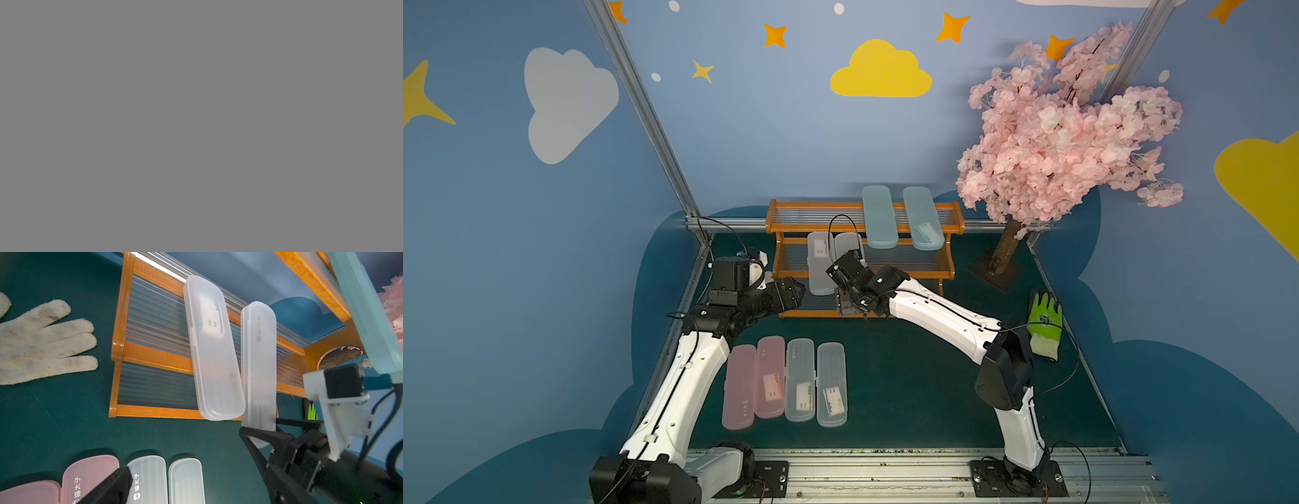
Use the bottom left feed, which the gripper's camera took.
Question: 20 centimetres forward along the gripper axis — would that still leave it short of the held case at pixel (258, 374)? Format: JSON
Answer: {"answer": false}

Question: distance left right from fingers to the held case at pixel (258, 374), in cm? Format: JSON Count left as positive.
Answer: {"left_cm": -9.5}

